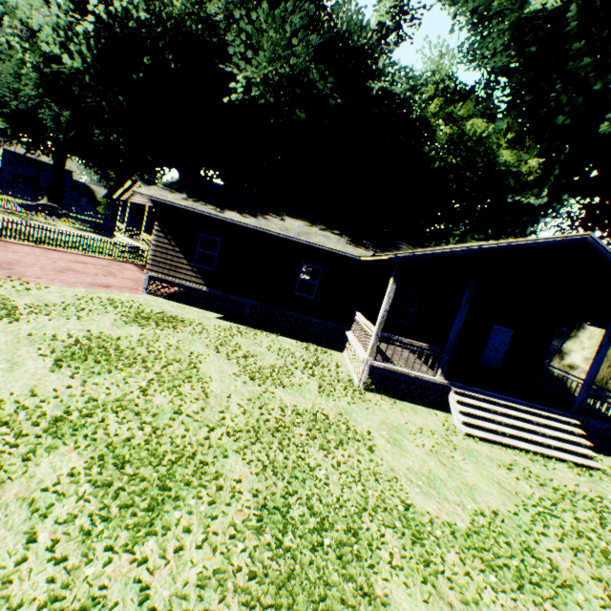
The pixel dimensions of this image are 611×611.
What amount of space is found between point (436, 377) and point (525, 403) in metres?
3.19

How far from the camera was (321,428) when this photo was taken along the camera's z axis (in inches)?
282

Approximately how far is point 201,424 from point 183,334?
17.7 ft

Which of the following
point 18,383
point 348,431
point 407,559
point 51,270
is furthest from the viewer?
point 51,270

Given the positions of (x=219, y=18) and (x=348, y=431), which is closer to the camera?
(x=348, y=431)

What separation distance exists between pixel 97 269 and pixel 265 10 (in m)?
14.8

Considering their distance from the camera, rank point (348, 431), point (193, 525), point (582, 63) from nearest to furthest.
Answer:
point (193, 525) → point (348, 431) → point (582, 63)

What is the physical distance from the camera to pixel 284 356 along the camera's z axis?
1150 cm

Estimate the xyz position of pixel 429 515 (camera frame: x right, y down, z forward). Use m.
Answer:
(2.16, 3.66, 5.33)

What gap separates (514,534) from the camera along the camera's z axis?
17.9 ft

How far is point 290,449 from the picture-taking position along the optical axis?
19.9 ft

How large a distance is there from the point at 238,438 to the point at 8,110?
5582cm

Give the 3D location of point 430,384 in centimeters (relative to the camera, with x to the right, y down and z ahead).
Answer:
(426, 269, 1045)

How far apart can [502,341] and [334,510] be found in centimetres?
1427

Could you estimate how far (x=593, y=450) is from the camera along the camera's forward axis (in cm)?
1083

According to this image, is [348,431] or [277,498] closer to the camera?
[277,498]

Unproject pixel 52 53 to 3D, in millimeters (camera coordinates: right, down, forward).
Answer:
(-13535, -13484, 16375)

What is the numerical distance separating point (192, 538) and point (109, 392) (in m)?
3.67

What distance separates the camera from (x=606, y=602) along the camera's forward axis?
14.7 feet

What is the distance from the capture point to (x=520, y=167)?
20781 mm

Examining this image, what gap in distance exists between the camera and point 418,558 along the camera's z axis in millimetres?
4348

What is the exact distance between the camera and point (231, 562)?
140 inches

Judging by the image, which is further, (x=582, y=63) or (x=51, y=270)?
(x=582, y=63)
